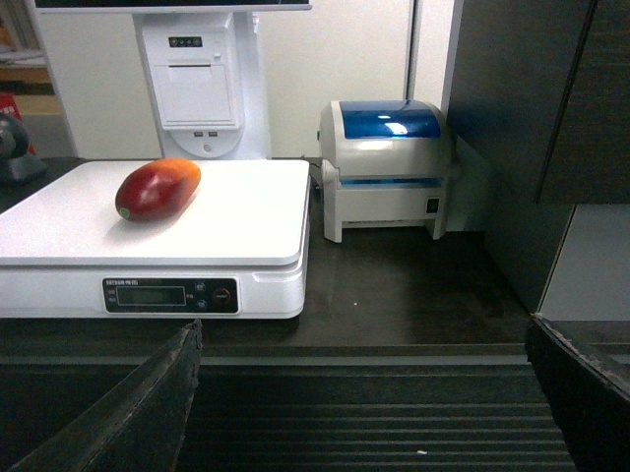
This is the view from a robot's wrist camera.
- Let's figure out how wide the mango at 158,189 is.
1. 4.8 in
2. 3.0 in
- 2
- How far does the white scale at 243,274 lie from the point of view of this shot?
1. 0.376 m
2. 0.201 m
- 1
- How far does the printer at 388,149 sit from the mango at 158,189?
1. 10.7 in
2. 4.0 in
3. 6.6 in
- 1
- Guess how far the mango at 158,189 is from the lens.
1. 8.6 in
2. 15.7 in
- 2
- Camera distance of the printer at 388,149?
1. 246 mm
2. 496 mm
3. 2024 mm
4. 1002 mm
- 2
